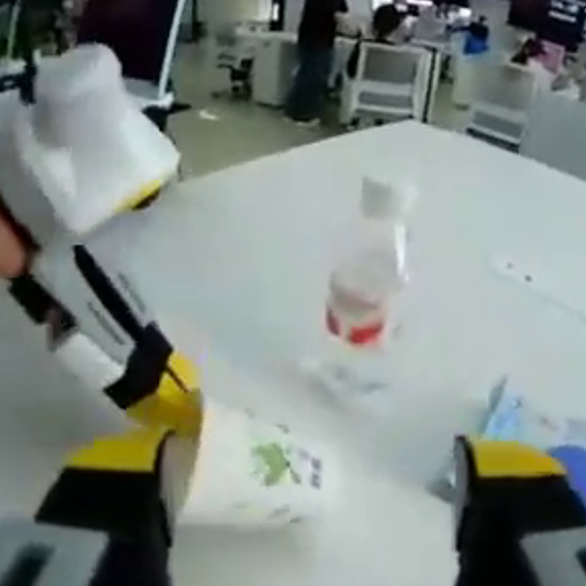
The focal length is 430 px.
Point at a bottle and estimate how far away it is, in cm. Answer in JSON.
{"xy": [368, 276], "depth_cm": 26.3}
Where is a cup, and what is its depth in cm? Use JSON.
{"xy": [252, 474], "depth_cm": 17.2}
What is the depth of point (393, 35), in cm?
261.9
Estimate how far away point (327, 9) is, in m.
3.079
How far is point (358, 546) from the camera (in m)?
0.219
